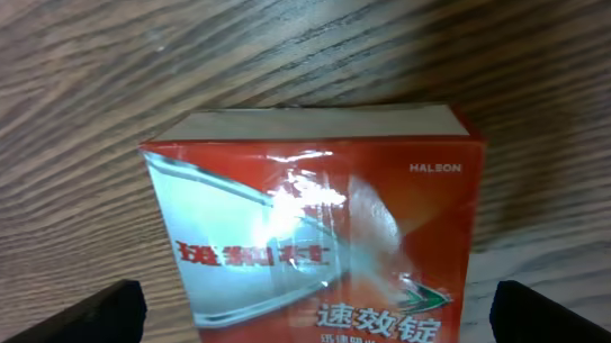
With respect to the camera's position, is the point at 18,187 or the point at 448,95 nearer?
the point at 448,95

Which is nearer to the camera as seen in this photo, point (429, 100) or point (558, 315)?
point (558, 315)

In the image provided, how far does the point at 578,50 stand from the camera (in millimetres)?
79

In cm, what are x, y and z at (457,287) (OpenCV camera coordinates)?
(3.3, 2.5, 7.9)

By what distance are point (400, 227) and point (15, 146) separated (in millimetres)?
130

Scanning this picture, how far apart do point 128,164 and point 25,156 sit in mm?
40

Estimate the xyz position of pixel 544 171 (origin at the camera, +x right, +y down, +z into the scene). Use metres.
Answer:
(0.062, 0.000, 0.093)

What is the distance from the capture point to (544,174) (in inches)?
3.67

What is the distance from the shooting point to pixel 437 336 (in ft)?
0.28

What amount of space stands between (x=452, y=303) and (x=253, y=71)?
0.244 ft

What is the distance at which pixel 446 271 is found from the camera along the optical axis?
3.04 inches

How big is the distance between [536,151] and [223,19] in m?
0.09

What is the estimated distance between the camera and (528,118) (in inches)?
3.46

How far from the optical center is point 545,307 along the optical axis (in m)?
0.07

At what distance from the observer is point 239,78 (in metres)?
0.10

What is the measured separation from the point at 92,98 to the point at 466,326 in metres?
0.14

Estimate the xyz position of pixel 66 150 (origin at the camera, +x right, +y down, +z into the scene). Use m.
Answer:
(-0.079, -0.007, 0.121)

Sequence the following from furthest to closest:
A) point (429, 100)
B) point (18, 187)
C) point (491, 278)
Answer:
point (18, 187)
point (491, 278)
point (429, 100)

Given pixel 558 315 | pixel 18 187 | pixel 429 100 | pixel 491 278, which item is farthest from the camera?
pixel 18 187

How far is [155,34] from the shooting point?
0.10m

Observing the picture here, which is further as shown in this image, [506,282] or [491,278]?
[491,278]

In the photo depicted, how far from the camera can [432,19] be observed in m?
0.08
